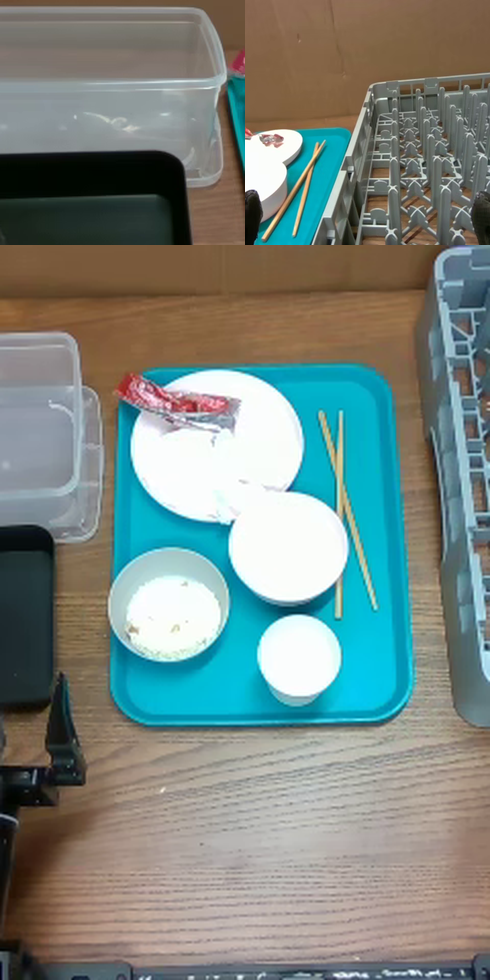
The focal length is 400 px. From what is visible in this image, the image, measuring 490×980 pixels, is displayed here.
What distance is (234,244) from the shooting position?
11.55 inches

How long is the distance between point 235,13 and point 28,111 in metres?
0.380

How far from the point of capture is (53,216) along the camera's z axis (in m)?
0.332

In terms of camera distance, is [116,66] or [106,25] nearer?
[106,25]

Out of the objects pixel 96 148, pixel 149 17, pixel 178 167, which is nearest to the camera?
pixel 178 167

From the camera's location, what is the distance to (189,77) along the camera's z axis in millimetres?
472

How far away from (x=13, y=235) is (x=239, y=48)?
17.05 inches

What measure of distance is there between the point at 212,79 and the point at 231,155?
0.115 metres

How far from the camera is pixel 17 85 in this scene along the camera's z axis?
0.306 meters

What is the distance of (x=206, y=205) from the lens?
329mm

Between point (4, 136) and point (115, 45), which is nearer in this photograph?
point (4, 136)

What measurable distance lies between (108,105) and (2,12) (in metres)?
0.214

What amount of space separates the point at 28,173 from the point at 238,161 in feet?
0.613

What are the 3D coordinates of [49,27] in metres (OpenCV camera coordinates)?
(-0.079, -0.107, 0.458)

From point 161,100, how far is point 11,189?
0.476ft

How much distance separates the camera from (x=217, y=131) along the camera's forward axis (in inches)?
15.80

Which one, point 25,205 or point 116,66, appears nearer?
point 25,205

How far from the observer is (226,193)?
0.339m

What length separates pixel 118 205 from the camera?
0.335m

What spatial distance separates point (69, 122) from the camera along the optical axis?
0.321 metres

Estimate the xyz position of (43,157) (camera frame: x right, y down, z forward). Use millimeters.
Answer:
(-60, 27, 328)

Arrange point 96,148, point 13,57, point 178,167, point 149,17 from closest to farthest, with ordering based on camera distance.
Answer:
1. point 178,167
2. point 96,148
3. point 149,17
4. point 13,57

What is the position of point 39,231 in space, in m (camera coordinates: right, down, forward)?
(-0.061, 0.082, 0.321)
